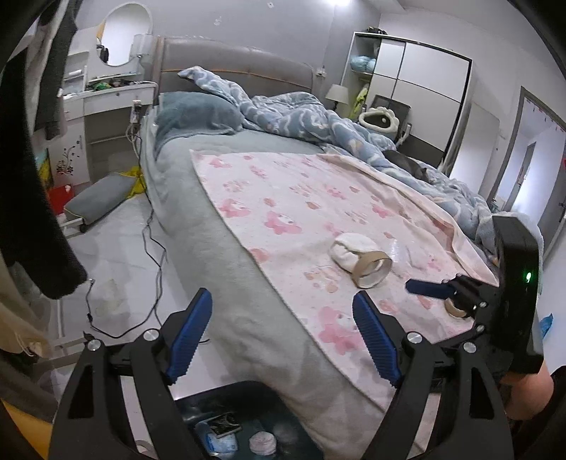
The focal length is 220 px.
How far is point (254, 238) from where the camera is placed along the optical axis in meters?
0.33

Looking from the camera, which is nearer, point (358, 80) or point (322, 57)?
point (322, 57)

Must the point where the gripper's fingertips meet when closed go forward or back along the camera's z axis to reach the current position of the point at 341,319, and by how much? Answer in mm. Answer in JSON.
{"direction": "forward", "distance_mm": 101}

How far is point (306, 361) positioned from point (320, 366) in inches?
0.68

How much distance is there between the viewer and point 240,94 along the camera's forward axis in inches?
41.85

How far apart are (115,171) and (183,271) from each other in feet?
4.48

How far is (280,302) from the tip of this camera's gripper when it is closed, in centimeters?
13.7

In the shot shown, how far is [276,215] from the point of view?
1.251ft

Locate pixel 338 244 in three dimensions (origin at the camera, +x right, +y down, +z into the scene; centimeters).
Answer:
(8.1, 1.5, 30.4)

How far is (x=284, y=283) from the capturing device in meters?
0.27

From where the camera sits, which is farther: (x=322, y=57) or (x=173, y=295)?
(x=322, y=57)

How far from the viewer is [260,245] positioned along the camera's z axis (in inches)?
12.39

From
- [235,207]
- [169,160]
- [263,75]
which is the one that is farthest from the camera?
[263,75]

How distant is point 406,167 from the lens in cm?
86.5

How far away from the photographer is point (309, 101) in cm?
151.4

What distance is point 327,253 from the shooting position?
32.1 cm

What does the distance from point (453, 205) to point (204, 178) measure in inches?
24.77

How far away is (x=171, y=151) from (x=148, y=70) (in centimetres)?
106.3

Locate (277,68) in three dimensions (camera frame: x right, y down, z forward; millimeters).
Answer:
(-34, -1461, 1511)

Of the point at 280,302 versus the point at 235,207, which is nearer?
the point at 280,302

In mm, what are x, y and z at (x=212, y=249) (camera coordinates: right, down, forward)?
(-120, 26, 364)

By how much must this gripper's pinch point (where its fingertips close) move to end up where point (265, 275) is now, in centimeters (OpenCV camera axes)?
(-2.1, 1.9, 14.7)

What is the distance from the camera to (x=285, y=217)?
1.245 feet

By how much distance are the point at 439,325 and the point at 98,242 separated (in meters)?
1.20

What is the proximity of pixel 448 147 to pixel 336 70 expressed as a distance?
5.056 feet

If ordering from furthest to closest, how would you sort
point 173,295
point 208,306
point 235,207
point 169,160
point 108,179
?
point 108,179 → point 173,295 → point 169,160 → point 235,207 → point 208,306

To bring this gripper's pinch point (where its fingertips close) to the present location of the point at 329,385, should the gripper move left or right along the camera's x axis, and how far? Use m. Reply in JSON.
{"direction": "right", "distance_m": 0.053}
